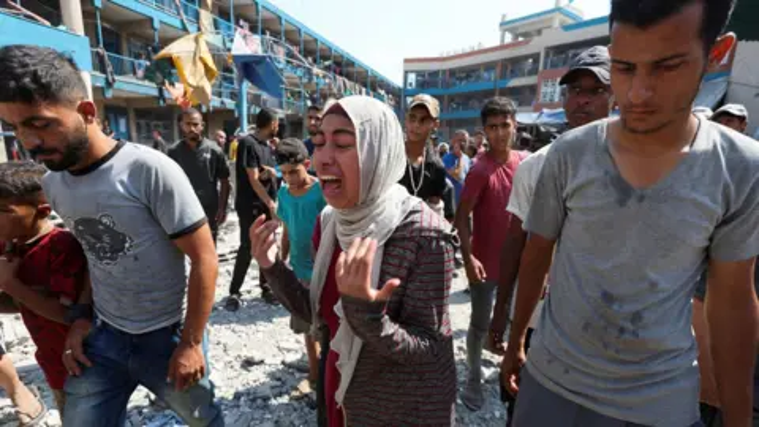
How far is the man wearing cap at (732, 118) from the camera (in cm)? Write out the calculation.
Endpoints: (714, 111), (747, 125)
True span ≈ 30.0 cm
Span in the image = √((747 − 714)² + (125 − 111)²) = 36 px
Focal length ≈ 370 px
Distance from the camera = focal length × true span / span in the image = 370 × 30.0 / 36 = 308.3 cm
